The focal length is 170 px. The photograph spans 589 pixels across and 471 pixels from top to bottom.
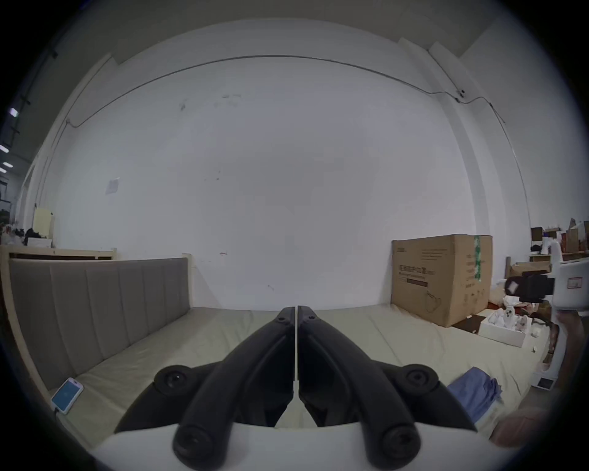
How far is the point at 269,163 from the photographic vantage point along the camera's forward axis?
4.016ft

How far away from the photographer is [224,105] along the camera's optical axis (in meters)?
1.250

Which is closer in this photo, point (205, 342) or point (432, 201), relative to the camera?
point (205, 342)

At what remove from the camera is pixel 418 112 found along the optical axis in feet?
4.535

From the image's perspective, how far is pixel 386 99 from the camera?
136.6 centimetres

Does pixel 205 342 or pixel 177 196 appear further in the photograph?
pixel 177 196

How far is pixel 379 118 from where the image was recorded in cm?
133.4

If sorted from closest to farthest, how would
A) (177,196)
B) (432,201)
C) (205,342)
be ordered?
1. (205,342)
2. (177,196)
3. (432,201)

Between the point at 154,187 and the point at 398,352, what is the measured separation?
75.91 inches

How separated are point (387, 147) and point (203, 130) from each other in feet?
5.392

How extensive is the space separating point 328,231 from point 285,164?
1.917 ft

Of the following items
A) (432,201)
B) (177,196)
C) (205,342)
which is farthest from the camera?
(432,201)

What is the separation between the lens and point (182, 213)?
1.141 metres

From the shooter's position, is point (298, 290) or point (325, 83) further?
point (325, 83)

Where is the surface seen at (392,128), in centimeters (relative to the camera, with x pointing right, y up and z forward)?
(96.3, 106.6, 133.4)

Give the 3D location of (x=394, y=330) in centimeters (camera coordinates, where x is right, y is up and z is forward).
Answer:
(51.2, -48.2, 71.9)

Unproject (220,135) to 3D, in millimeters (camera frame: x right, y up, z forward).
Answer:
(-617, 837, 1220)

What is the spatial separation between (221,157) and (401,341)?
1630 millimetres

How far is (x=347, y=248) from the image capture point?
3.987 feet

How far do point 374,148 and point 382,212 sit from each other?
0.577m

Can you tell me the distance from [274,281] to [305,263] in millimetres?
245

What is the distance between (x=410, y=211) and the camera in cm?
127.3

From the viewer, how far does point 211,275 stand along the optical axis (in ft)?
3.673
